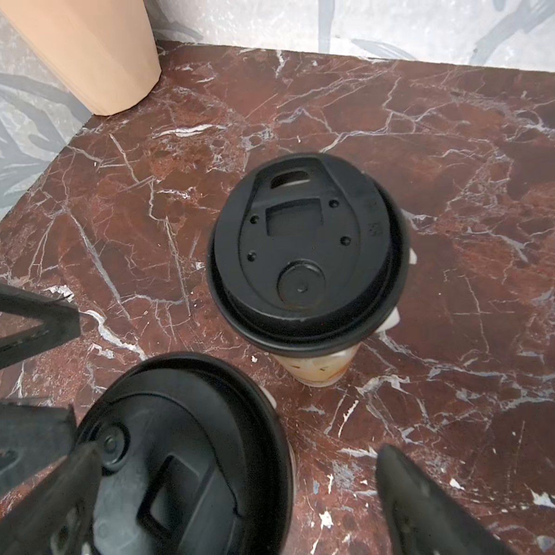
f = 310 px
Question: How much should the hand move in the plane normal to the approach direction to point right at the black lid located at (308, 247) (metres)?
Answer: Move 0.029 metres to the right and 0.042 metres up.

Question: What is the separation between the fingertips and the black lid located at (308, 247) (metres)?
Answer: That's about 0.076 metres.

